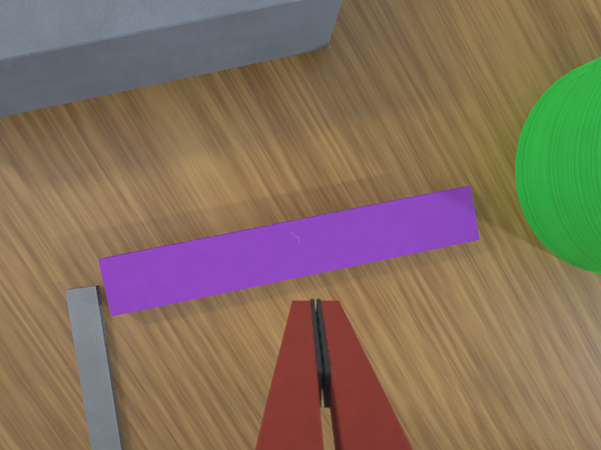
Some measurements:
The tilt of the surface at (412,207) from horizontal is 0°.
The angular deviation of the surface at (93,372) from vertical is 90°.
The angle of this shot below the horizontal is 85°.
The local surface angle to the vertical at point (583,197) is 0°.
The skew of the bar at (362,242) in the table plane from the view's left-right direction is 11°.
